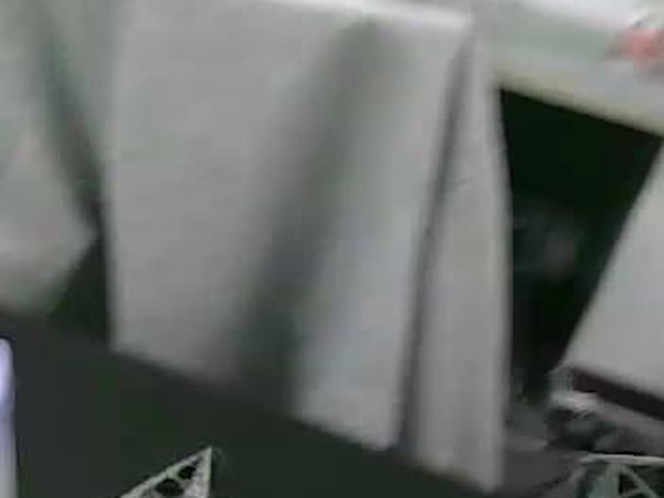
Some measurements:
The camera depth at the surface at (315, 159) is 64.5 cm.
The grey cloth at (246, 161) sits 64.0 cm from the camera.
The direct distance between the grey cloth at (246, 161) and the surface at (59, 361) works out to 20.0 cm.
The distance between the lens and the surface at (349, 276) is 67.5 cm.
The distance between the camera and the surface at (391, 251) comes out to 67.6 cm.
